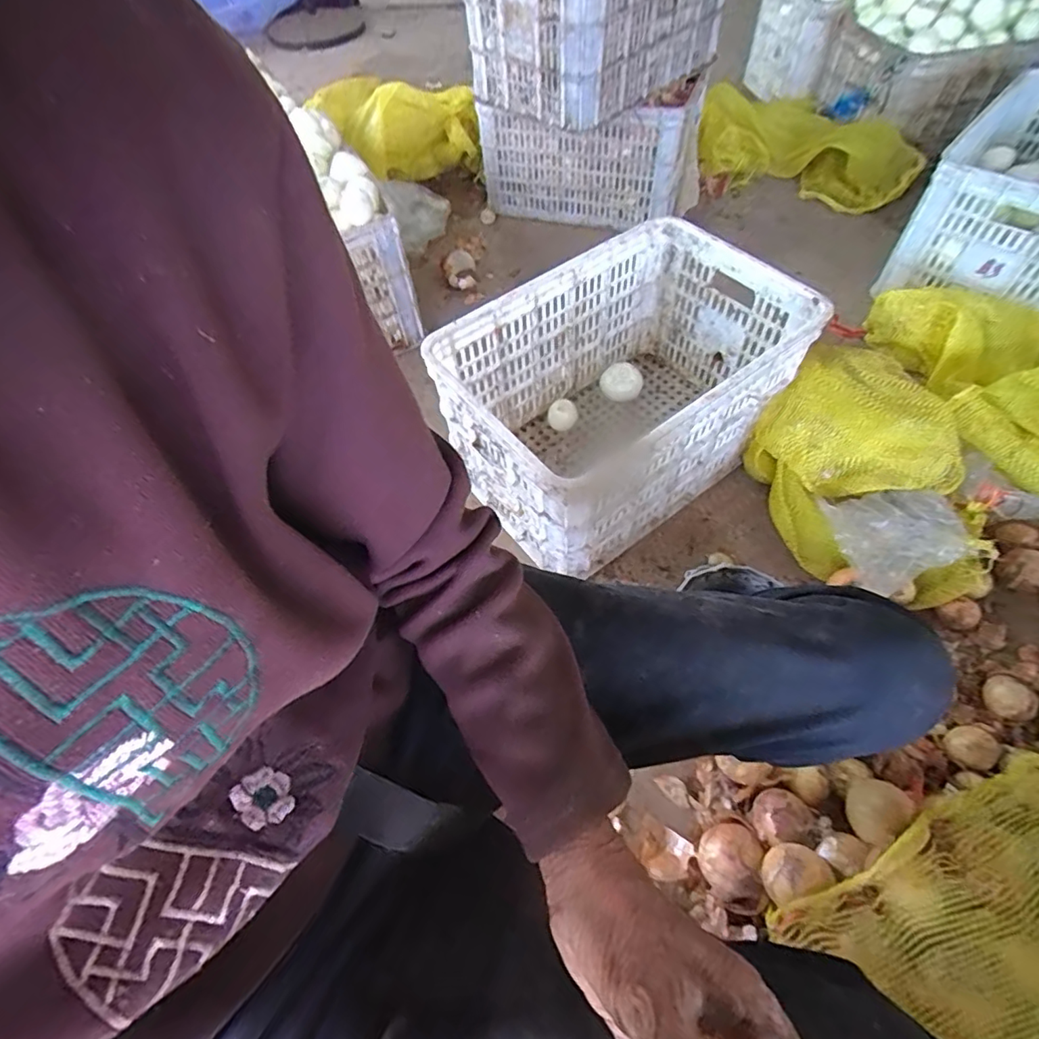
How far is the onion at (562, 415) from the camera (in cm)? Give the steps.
Edge pixels: (562, 398), (561, 432)
Physical size ≈ 6.5 cm
Apparent size = √((562 - 561)² + (432 - 398)²) = 34 px
Focal length ≈ 540 px
Depth = focal length · physical size / apparent size = 540 · 6.5 / 34 = 103.2 cm
